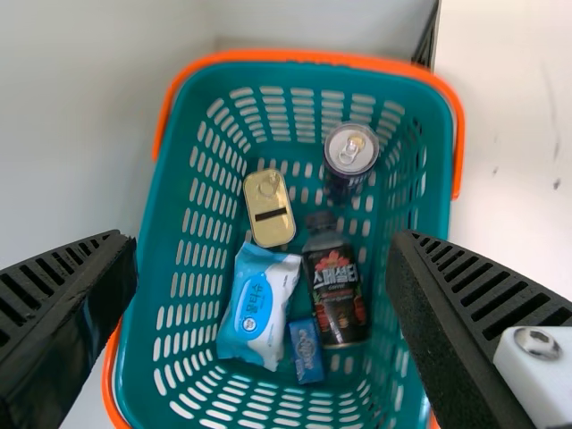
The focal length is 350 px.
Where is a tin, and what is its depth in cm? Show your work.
Location: (269, 208)
Endpoints: (260, 171), (277, 247)
Size in pixels = sqrt((277 - 260)**2 + (247 - 171)**2) = 78 px
True size ~ 10.3 cm
Distance from the camera = focal length * true size / size in pixels = 350 * 10.3 / 78 = 46.2 cm
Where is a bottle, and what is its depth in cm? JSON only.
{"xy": [335, 286], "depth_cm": 41.0}
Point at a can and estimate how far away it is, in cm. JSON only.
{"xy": [350, 150], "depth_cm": 35.1}
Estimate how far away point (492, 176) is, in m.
0.346
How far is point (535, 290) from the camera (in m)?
0.079
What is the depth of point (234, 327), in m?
0.428
